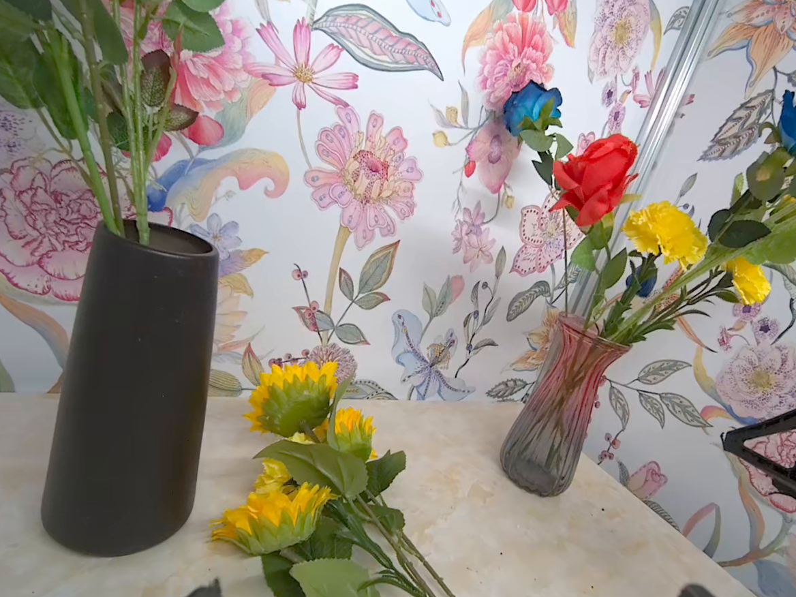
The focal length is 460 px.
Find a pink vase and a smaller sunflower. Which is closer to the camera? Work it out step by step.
Pink vase: at (550, 428), depth ≈ 59.1 cm
Smaller sunflower: at (291, 400), depth ≈ 42.7 cm
Compare the depths: 42.7 < 59.1
Answer: smaller sunflower
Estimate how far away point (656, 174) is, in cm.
81.3
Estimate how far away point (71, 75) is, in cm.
25.1
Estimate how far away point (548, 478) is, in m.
0.599
